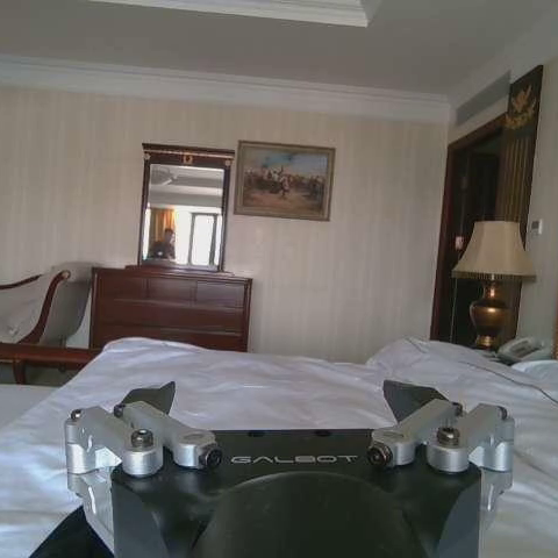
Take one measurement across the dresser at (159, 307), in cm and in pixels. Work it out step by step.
True size ≈ 111.6 cm
Opposite edges: (92, 306), (249, 309)
Apparent size = √((249 - 92)² + (309 - 306)²) = 157 px
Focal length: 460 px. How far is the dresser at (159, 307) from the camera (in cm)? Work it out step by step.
Depth = focal length × true size / apparent size = 460 × 111.6 / 157 = 327.0 cm
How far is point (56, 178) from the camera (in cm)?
365.6
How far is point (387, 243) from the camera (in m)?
3.782
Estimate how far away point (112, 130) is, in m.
3.657
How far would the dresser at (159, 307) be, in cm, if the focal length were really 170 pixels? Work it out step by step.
Depth = focal length × true size / apparent size = 170 × 111.6 / 157 = 120.8 cm
